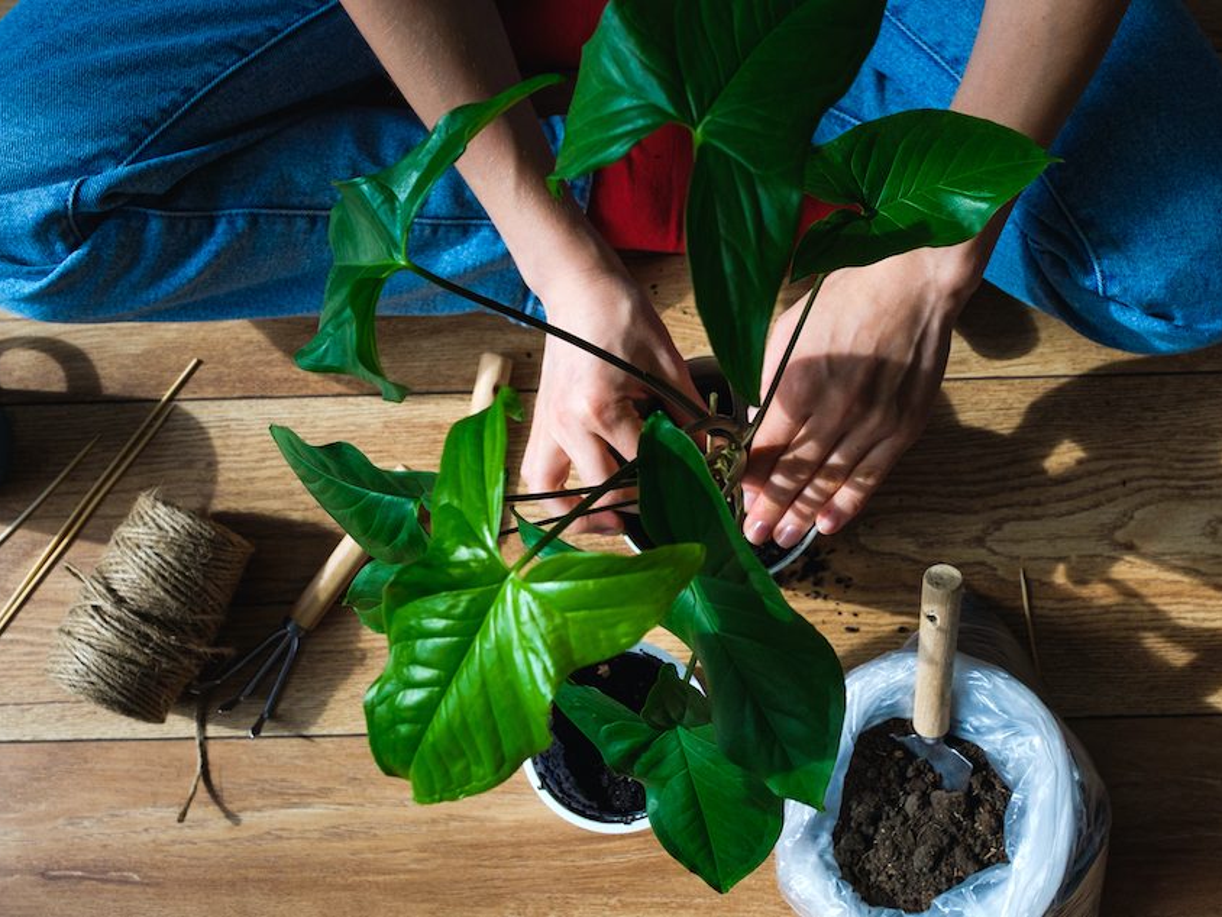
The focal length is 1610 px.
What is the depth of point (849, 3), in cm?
55.6
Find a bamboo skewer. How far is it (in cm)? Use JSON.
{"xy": [55, 551], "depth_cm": 106.0}
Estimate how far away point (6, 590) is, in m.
1.07
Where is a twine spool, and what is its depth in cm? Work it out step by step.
Pixel: (148, 610)
Edge pixels: (96, 701), (203, 516)
Size in the image = sqrt((203 - 96)^2 + (701 - 516)^2) = 214 px
Physical size ≈ 13.1 cm
Depth = focal length * physical size / size in the image = 1610 * 13.1 / 214 = 98.6 cm
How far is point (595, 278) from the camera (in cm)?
83.3
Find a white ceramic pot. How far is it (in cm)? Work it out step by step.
Pixel: (576, 814)
Edge pixels: (569, 822), (665, 652)
Size in the image = sqrt((665 - 569)^2 + (822 - 652)^2) = 195 px
Physical size ≈ 10.9 cm
Depth = focal length * physical size / size in the image = 1610 * 10.9 / 195 = 90.0 cm
